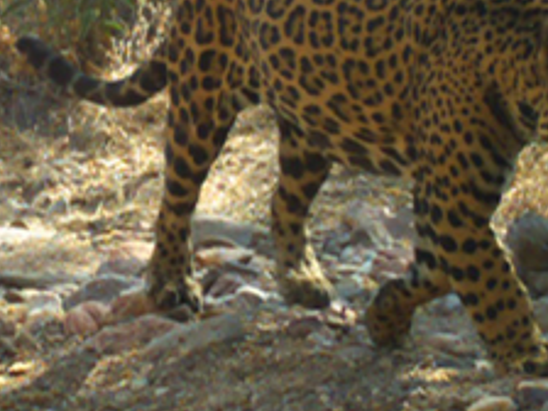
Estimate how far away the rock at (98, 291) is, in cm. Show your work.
Edge pixels: (64, 305), (140, 280)
Real size ≈ 35.6 cm
Size in the image = √((140 - 64)² + (305 - 280)²) = 80 px
Focal length ≈ 1660 px
Depth = focal length × real size / size in the image = 1660 × 35.6 / 80 = 738.7 cm
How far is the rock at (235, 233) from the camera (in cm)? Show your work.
Edge pixels: (191, 232), (268, 235)
Real size ≈ 38.1 cm
Size in the image = √((268 - 191)² + (235 - 232)²) = 77 px
Depth = focal length × real size / size in the image = 1660 × 38.1 / 77 = 821.4 cm
